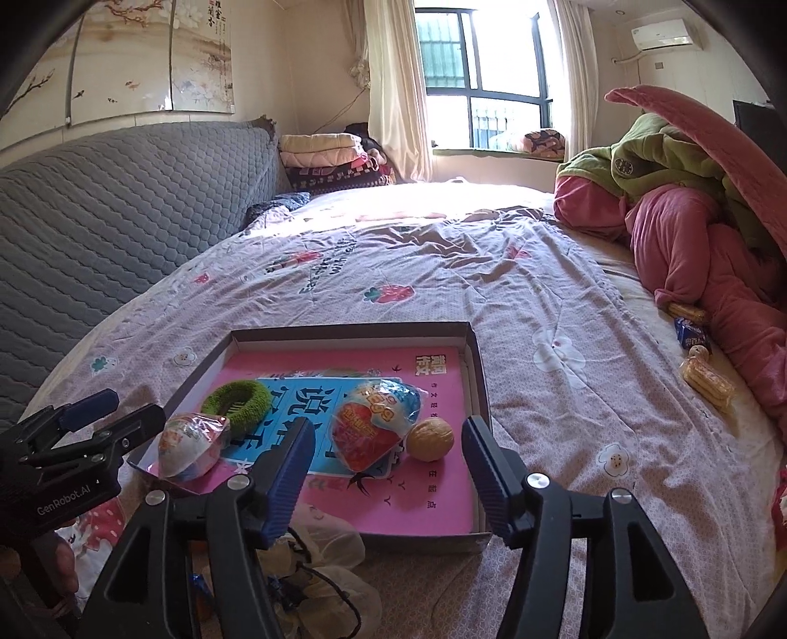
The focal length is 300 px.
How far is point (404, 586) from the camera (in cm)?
13.7
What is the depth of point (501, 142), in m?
2.602
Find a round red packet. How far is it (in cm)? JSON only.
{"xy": [381, 411], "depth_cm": 19.9}
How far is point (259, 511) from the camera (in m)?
0.062
